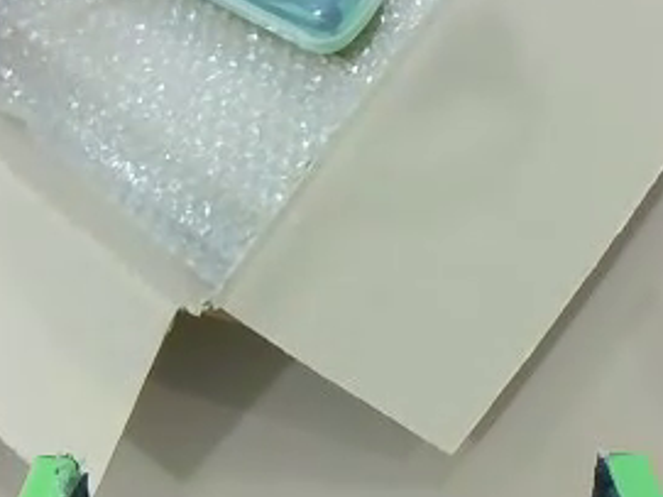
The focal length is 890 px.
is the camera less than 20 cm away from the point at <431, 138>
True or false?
false
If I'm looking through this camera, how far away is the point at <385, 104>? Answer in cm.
32.5 cm
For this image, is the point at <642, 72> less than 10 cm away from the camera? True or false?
false
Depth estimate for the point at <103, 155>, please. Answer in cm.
43.5 cm
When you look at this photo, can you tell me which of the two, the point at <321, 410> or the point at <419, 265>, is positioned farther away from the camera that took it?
the point at <321, 410>
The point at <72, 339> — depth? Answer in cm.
34.6 cm
